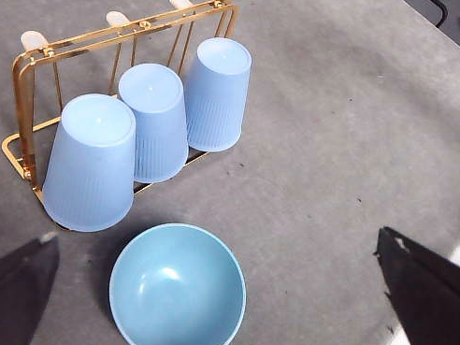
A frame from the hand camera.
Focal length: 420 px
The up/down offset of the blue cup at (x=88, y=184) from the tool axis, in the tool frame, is 8.6 cm down.
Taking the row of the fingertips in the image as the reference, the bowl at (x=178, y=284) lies below it.
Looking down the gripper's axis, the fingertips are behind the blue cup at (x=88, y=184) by 21.1 cm.
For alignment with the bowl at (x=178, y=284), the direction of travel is left.
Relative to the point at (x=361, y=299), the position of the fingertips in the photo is higher.
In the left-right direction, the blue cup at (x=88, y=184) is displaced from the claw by 10.9 cm left.
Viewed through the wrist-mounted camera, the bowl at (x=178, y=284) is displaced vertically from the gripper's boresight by 21.1 cm down.
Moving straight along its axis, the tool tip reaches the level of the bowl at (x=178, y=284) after 24.1 cm.
